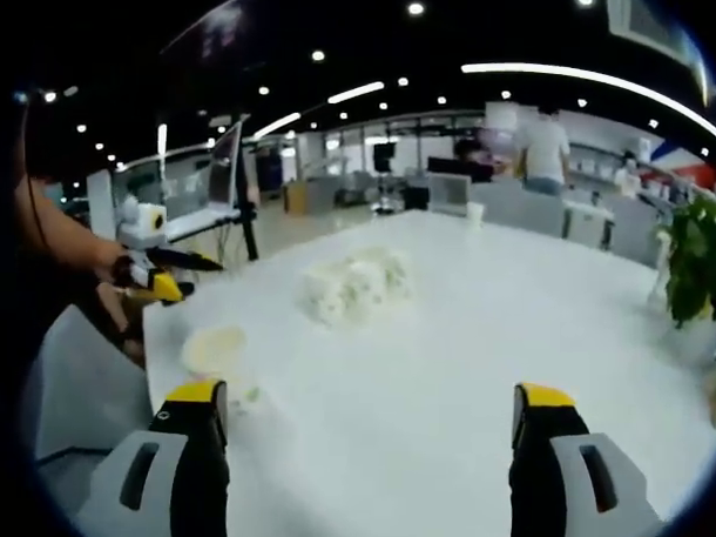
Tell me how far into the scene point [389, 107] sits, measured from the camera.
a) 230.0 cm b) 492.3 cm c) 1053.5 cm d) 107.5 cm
b) 492.3 cm
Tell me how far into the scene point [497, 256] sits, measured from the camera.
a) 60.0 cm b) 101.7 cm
a) 60.0 cm
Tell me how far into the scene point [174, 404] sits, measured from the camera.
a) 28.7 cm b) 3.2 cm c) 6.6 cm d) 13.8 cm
c) 6.6 cm
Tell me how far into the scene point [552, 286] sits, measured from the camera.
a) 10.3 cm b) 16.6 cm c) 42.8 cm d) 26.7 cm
c) 42.8 cm
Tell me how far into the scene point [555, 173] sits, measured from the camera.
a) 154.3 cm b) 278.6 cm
a) 154.3 cm
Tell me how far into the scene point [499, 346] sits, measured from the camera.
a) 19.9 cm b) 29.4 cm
b) 29.4 cm
